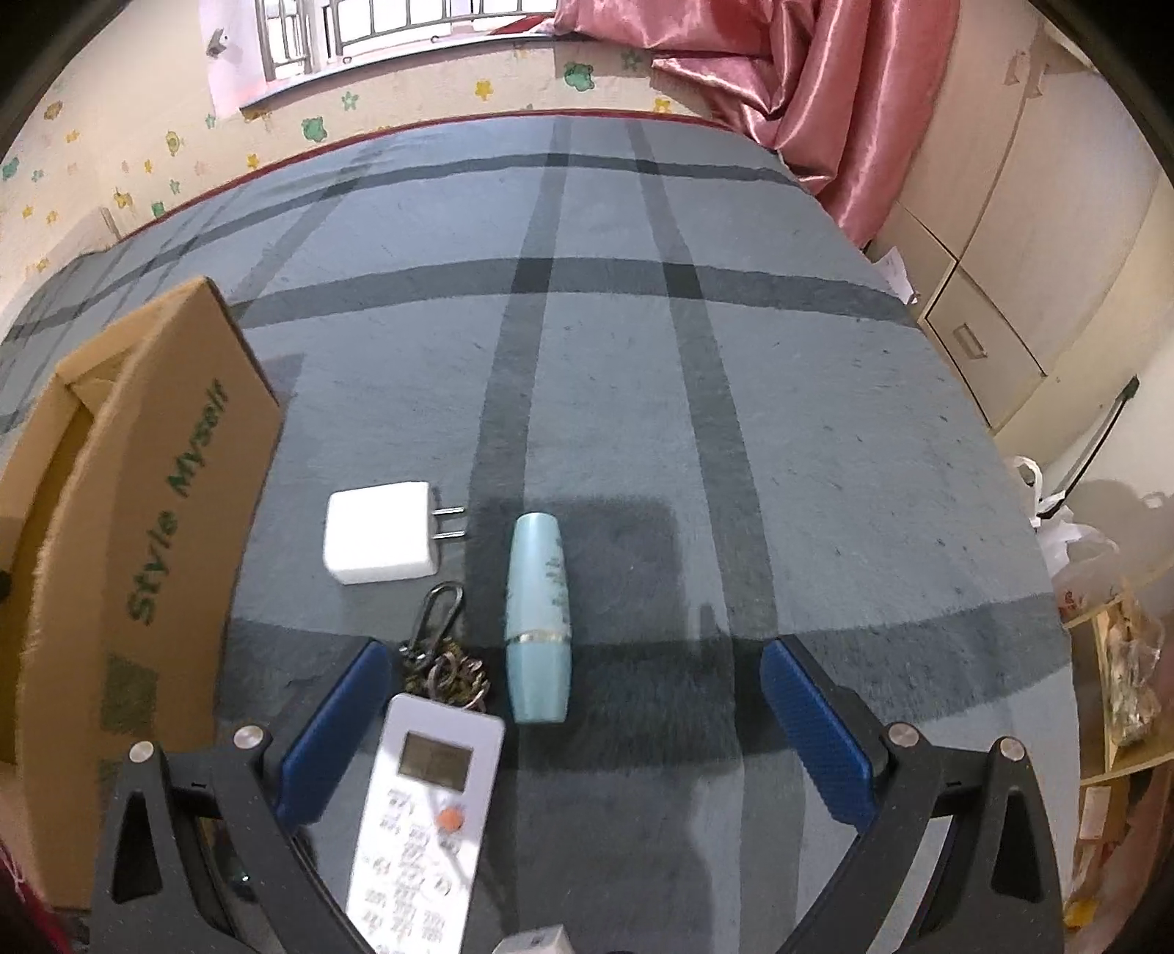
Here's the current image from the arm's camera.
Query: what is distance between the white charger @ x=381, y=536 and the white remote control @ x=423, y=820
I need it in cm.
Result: Somewhere around 12.1 centimeters.
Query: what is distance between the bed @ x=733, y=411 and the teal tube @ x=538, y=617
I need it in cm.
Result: Somewhere around 16.3 centimeters.
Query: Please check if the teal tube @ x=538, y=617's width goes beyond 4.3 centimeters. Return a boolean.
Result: false
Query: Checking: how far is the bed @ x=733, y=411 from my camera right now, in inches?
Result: Roughly 9.7 inches from the viewpoint.
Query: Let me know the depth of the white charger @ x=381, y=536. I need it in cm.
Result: 18.6 centimeters or so.
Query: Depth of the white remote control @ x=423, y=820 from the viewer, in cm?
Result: Approximately 13.4 centimeters.
